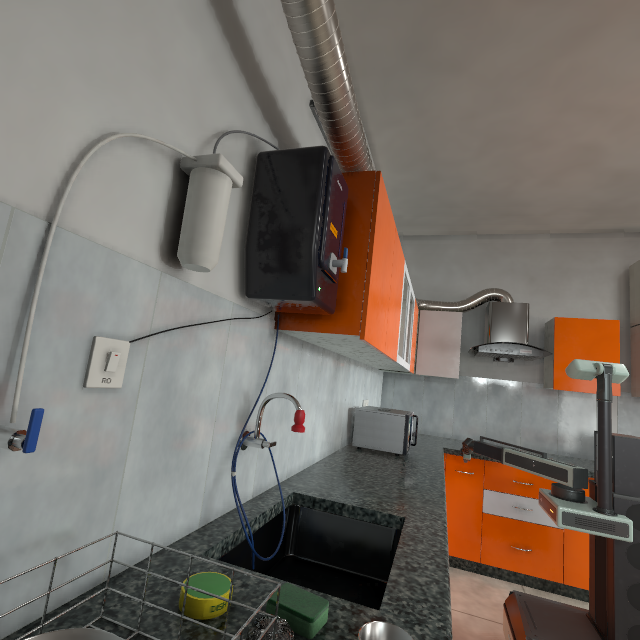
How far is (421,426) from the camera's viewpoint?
11.758 feet

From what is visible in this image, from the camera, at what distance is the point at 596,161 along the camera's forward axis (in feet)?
8.04

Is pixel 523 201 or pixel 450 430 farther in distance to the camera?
pixel 450 430

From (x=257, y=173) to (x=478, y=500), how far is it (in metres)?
2.77

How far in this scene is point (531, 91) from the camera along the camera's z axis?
6.427 feet

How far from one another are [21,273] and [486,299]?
3.52m

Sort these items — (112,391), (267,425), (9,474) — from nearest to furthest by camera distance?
(9,474) → (112,391) → (267,425)

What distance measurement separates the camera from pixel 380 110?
2220 mm

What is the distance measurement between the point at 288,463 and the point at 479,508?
195.9 cm

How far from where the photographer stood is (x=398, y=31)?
5.625 feet

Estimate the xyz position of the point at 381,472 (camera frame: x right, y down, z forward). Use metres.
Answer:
(0.301, 0.745, 1.803)

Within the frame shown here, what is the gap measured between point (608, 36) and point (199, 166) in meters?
1.97

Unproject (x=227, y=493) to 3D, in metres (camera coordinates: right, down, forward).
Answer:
(-0.269, 0.505, 1.075)

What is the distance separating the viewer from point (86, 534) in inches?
25.35

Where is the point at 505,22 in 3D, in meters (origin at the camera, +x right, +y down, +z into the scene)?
(0.813, -1.304, 1.617)

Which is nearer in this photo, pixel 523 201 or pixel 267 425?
pixel 267 425

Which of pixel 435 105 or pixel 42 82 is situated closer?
pixel 42 82

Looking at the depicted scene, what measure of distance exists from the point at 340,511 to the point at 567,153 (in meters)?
2.59

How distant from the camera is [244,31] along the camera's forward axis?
1.02 m

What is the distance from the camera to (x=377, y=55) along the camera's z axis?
185.2 cm

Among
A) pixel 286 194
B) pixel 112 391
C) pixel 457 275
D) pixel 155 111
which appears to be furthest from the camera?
pixel 457 275

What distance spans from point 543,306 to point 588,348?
1.920 ft

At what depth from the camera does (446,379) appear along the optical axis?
11.787 ft
